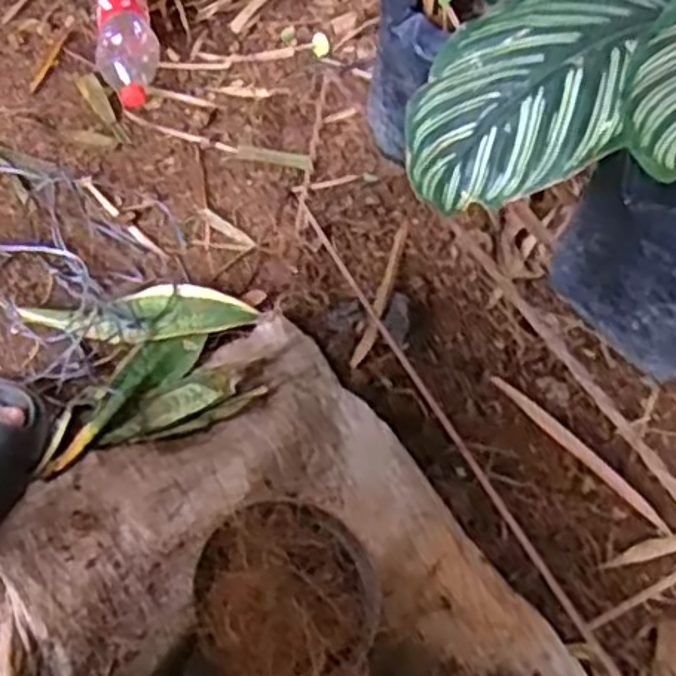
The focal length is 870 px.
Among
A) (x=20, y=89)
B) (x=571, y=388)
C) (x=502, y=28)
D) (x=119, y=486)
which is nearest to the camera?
(x=502, y=28)

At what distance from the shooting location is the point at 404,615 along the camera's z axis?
0.819 m

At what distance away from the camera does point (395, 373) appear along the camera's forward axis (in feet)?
3.262

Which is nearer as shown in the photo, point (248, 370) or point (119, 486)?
point (119, 486)

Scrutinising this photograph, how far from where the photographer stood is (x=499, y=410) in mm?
998

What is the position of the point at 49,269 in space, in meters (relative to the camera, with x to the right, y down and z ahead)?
(-0.339, -0.079, 0.986)

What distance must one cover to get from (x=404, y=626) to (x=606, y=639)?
18.6 centimetres

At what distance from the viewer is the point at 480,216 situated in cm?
114.1

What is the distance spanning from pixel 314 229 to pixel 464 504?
36.4 cm

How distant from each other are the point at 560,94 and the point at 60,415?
59.9 centimetres

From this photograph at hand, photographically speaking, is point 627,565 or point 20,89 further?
point 20,89

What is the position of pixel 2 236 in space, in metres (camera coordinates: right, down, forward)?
(-0.408, -0.121, 1.005)

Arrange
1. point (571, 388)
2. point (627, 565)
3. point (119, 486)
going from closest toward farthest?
point (119, 486)
point (627, 565)
point (571, 388)

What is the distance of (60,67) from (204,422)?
611mm

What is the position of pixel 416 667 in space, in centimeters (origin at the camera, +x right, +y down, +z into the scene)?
(6.0, 27.5, 80.4)

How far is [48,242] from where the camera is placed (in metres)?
1.009

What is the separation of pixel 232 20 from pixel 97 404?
719mm

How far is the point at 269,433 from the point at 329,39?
2.201 feet

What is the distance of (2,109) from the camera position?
1.132m

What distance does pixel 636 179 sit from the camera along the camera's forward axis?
60.6 centimetres

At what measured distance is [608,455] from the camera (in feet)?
3.291

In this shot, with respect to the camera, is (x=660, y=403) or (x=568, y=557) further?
(x=660, y=403)

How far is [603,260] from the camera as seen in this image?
0.652 metres
